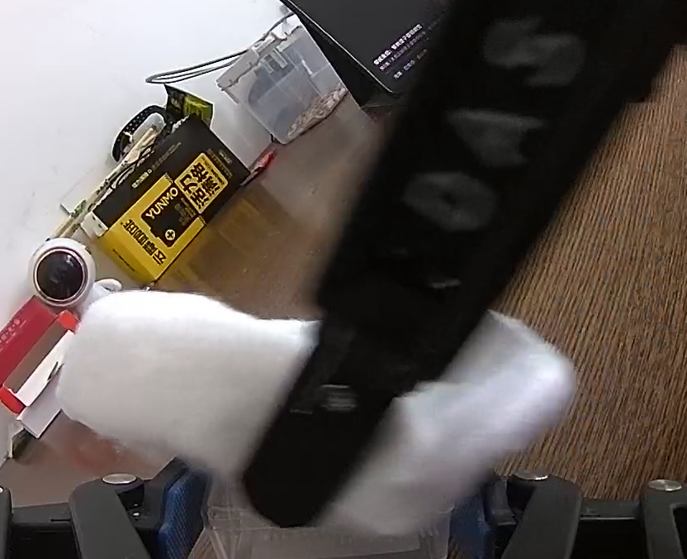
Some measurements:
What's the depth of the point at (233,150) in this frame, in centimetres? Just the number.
81
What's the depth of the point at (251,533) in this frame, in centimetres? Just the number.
13
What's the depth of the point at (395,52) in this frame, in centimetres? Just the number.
53
